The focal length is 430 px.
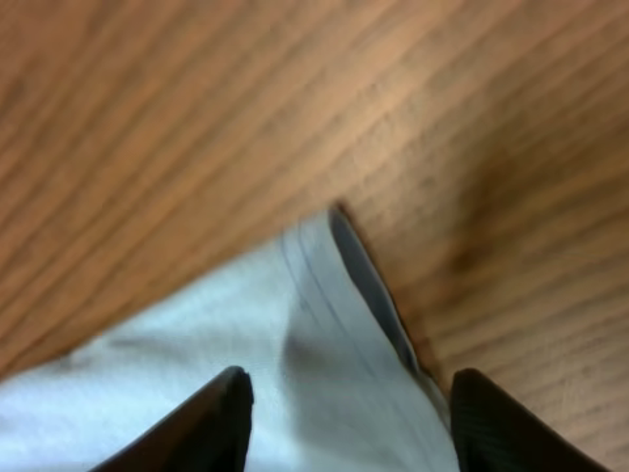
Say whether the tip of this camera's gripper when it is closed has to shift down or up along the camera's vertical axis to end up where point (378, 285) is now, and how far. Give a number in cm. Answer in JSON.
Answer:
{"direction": "up", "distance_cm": 2.0}

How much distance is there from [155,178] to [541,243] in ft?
0.39

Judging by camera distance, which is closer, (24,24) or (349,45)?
(349,45)

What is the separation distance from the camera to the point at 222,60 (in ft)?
0.42

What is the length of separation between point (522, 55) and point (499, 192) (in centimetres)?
3.5

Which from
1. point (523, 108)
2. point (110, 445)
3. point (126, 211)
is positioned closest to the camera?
point (523, 108)

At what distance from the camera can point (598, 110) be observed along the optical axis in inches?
3.96

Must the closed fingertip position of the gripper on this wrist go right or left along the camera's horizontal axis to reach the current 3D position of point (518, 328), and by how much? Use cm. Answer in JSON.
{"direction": "right", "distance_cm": 5.1}

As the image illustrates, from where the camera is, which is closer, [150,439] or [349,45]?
[150,439]

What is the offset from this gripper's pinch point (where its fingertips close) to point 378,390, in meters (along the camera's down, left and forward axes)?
(0.014, -0.012, 0.038)

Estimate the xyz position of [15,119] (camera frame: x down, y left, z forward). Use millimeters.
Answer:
(-40, 102, 153)

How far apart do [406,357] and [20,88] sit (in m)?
0.15

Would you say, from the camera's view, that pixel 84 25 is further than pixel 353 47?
Yes

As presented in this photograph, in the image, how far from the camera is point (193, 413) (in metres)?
0.07

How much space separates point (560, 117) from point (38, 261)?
7.02 inches

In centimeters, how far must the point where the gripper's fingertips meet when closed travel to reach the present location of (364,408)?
4.5

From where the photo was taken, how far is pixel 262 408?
14.5 cm

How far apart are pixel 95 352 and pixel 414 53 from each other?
0.15 meters

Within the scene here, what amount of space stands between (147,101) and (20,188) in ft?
0.20

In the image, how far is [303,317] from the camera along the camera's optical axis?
5.32 inches

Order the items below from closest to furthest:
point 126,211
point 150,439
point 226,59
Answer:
point 150,439 < point 226,59 < point 126,211

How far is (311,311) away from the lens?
5.27 inches

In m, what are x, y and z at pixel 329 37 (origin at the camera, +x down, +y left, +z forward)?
(-0.055, -0.004, 0.117)

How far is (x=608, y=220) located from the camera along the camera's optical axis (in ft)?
0.34

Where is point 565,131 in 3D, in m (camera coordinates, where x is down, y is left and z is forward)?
(-0.027, -0.065, 0.104)

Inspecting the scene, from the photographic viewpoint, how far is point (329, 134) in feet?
0.40

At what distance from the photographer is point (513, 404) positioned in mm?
70
